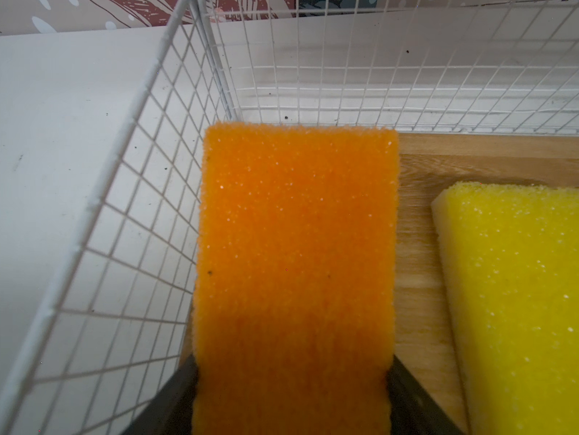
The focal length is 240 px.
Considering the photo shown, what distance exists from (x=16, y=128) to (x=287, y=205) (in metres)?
0.253

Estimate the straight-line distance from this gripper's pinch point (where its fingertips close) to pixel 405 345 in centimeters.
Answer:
5.4

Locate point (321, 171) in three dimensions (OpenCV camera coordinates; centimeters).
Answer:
(1.0, -1.4, 7.9)

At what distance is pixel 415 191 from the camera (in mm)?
138

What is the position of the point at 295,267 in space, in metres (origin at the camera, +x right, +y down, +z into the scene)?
(0.002, 0.014, 0.076)

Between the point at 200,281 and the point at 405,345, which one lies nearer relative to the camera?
the point at 200,281

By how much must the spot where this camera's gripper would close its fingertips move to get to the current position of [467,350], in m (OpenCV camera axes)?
(0.073, 0.001, 0.004)

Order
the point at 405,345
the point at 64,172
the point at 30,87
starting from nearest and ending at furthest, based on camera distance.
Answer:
1. the point at 405,345
2. the point at 64,172
3. the point at 30,87

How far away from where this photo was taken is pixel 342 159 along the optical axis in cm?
7.9

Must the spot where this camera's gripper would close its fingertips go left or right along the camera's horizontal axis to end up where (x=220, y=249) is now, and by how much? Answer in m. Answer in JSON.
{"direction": "left", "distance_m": 0.021}

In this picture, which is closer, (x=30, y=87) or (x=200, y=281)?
(x=200, y=281)

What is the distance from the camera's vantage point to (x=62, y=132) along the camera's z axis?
0.616ft

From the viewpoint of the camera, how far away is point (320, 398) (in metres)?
0.074

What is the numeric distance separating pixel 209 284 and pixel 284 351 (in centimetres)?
3.0

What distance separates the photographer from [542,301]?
0.312ft

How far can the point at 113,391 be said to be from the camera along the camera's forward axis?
0.119 meters

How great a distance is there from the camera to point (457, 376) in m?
0.103

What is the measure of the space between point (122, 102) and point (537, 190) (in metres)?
0.278

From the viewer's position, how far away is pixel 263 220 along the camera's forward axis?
78 millimetres

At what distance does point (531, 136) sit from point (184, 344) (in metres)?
0.227

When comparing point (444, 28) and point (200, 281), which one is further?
point (444, 28)

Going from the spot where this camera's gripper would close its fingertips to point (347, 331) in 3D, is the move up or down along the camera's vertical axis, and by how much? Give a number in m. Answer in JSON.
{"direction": "up", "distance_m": 0.017}

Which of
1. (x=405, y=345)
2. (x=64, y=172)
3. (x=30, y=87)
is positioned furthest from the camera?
(x=30, y=87)

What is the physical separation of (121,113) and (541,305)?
0.273 m

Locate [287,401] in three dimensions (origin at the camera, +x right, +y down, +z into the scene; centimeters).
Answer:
(-0.1, 5.1, 7.4)

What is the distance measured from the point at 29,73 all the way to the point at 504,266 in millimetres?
373

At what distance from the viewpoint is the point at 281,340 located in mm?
75
